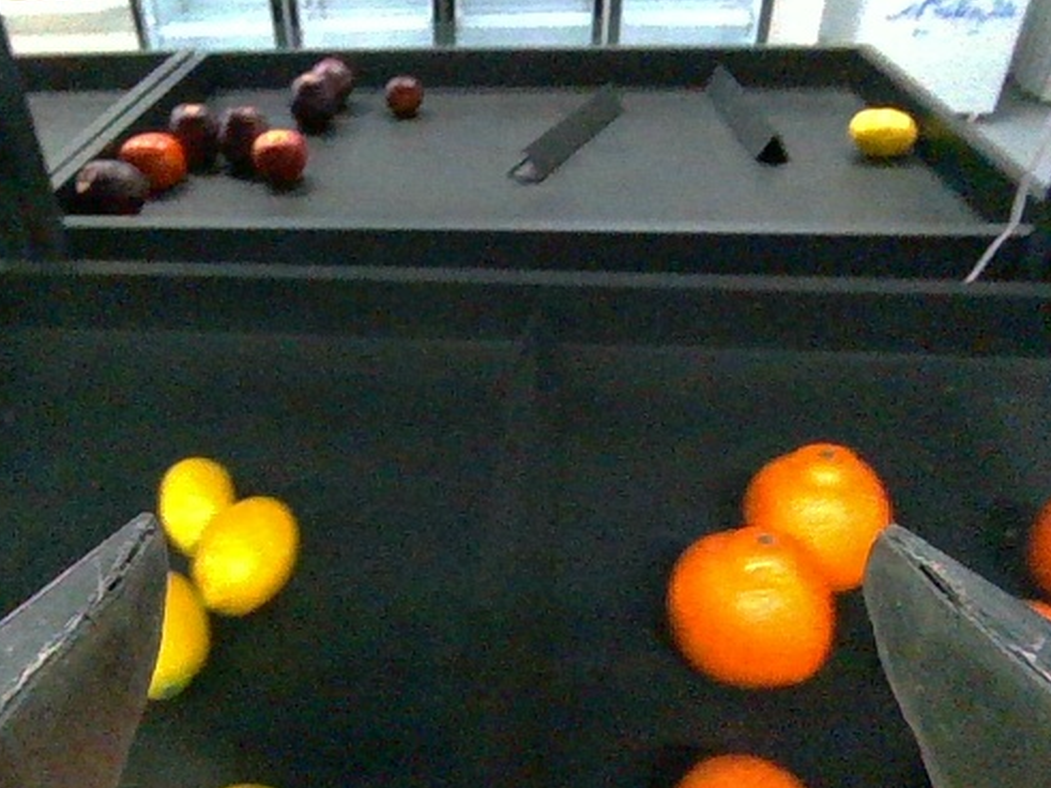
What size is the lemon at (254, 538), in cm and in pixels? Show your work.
Real span ≈ 8.5 cm
Edges: (218, 611), (275, 498)
Span in the image = √((275 − 218)² + (611 − 498)²) = 127 px
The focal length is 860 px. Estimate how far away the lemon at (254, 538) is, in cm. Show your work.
Depth = focal length × real span ÷ span in the image = 860 × 8.5 ÷ 127 = 57.6 cm
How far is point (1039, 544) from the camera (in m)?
0.548
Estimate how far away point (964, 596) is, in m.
0.084
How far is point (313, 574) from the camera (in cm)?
61.9
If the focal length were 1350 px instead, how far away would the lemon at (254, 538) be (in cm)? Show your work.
Depth = focal length × real span ÷ span in the image = 1350 × 8.5 ÷ 127 = 90.4 cm
